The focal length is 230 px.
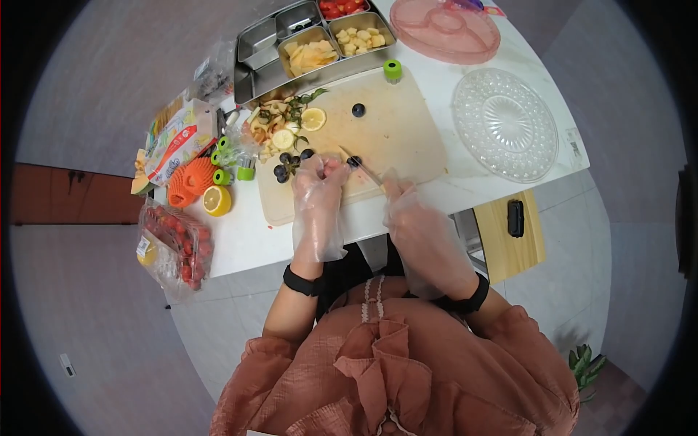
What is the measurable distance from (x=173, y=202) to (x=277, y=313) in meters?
0.337

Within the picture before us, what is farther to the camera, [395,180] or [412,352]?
[395,180]

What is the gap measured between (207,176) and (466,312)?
0.513 m

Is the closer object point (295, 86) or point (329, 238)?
point (329, 238)

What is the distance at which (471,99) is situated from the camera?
12.50 inches

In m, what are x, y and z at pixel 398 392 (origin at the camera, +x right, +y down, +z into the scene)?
(0.038, 0.138, 0.141)

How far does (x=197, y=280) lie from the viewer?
15.35 inches

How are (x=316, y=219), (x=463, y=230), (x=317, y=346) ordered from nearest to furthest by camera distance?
1. (x=317, y=346)
2. (x=316, y=219)
3. (x=463, y=230)

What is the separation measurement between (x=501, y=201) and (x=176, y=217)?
2.815ft

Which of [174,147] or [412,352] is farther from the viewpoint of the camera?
[174,147]

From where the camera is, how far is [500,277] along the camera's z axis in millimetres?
563

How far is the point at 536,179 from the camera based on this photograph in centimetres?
29.0

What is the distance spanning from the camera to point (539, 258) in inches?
21.52

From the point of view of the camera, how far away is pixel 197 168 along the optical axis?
352mm

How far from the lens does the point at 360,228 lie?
366 mm

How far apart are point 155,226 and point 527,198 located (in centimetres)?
101.4

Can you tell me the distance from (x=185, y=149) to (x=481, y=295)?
60.6 cm

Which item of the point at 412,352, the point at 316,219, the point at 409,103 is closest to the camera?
the point at 412,352

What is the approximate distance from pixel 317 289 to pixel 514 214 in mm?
612

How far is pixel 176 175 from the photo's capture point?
0.371 metres

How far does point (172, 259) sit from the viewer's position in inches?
12.96

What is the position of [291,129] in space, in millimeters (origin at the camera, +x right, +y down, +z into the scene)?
(-112, -170, 375)

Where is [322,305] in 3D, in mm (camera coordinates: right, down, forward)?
(-61, 175, 444)
